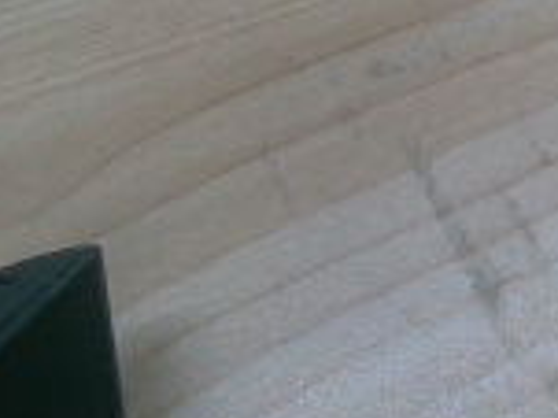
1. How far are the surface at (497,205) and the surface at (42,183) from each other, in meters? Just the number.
0.066
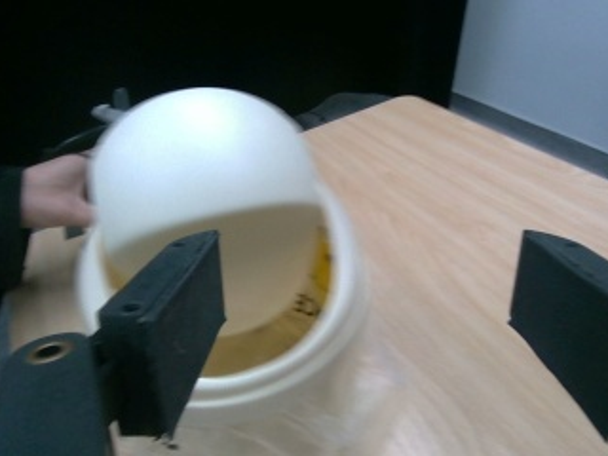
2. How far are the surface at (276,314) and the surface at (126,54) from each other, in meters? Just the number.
1.229
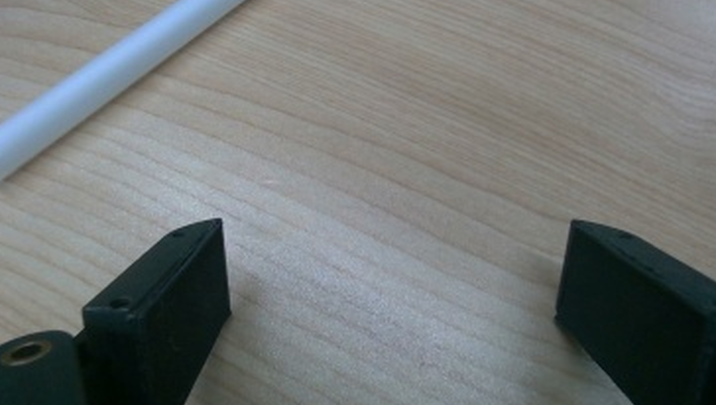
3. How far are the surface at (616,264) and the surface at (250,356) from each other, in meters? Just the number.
0.079
